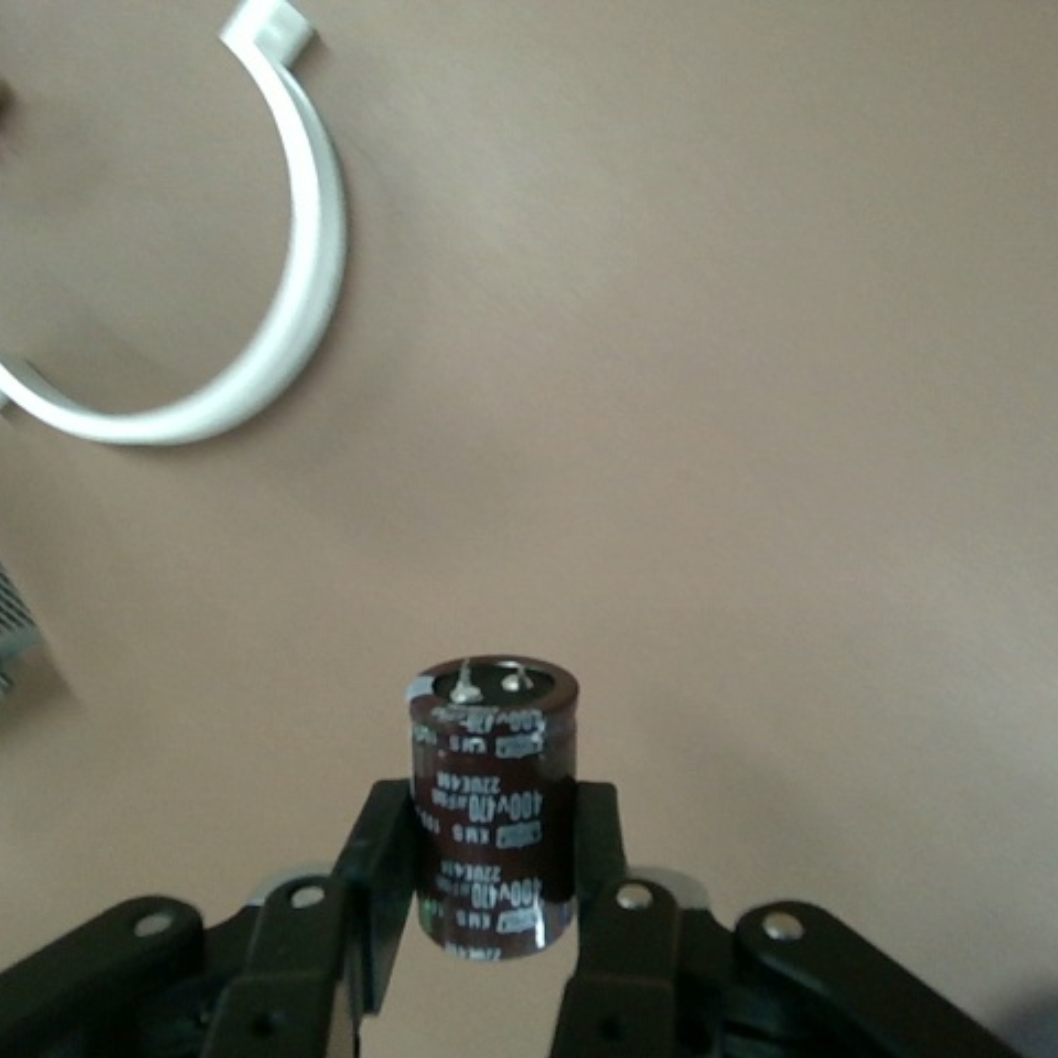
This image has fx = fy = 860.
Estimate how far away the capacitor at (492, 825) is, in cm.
15.0
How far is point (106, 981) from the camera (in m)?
0.10
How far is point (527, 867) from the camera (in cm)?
14.6
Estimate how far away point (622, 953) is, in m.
0.10
